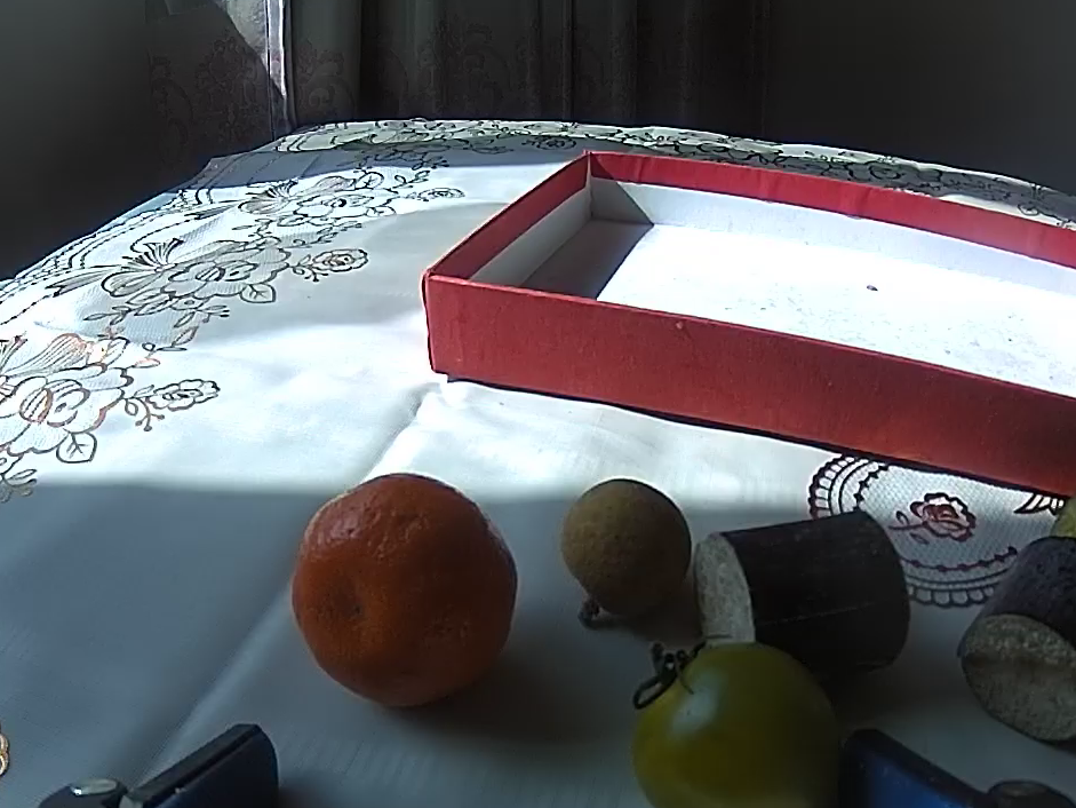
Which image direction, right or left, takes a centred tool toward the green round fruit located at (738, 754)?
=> Right.
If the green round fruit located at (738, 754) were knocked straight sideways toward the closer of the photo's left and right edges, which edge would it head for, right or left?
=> Right.
